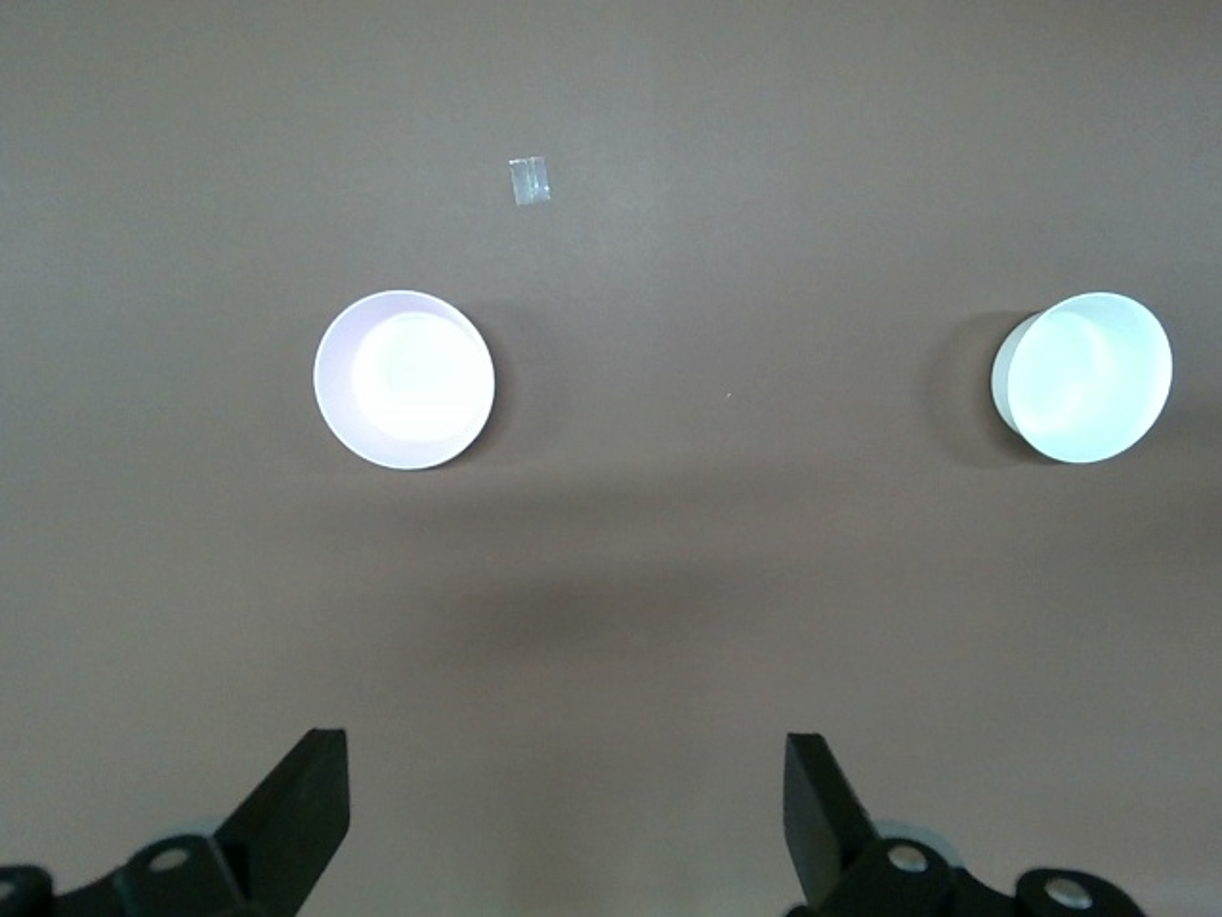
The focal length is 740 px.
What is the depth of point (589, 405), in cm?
54.8
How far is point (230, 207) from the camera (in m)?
0.510
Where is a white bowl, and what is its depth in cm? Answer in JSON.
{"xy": [405, 381], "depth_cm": 53.7}
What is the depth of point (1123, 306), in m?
0.511
